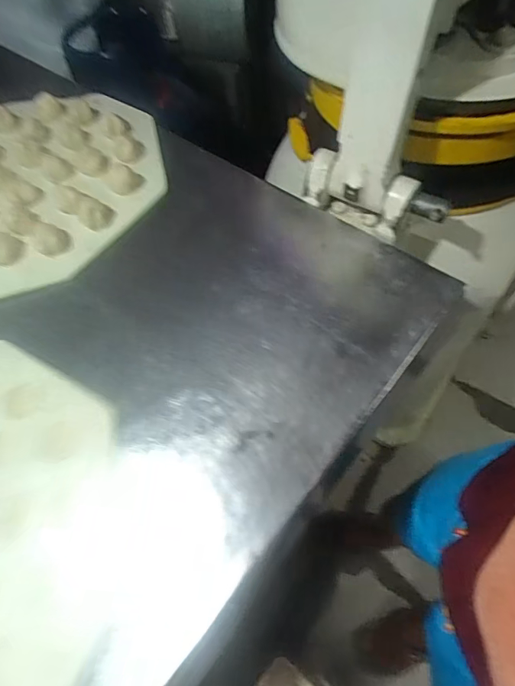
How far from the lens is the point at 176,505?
0.432 meters

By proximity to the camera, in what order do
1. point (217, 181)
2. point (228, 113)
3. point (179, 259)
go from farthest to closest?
1. point (228, 113)
2. point (217, 181)
3. point (179, 259)

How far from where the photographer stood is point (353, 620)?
1034mm

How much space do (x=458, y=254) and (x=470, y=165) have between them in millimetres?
132

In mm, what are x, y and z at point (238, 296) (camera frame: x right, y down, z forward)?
(-24, -58, 547)

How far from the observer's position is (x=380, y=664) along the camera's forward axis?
1001 mm

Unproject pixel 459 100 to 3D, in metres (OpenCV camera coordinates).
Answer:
(0.239, -0.287, 0.518)

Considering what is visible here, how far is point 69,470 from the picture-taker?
45.1cm

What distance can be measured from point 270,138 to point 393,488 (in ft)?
3.431

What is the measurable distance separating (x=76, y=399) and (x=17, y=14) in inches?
40.20

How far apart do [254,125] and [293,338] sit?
94.5 centimetres

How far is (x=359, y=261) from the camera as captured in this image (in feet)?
1.841

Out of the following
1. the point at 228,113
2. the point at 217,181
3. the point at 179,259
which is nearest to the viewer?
the point at 179,259

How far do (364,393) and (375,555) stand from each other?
79.1 cm

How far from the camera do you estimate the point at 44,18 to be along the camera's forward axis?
1.000 metres

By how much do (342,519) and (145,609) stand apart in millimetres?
800

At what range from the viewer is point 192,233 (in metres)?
0.591

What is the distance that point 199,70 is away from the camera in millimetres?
1120

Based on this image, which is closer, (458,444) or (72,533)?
(72,533)

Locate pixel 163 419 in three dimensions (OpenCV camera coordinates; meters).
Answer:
(-0.102, 0.082, 0.474)

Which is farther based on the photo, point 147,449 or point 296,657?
point 296,657

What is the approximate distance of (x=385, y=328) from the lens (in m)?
0.509

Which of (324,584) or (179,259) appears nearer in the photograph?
(179,259)
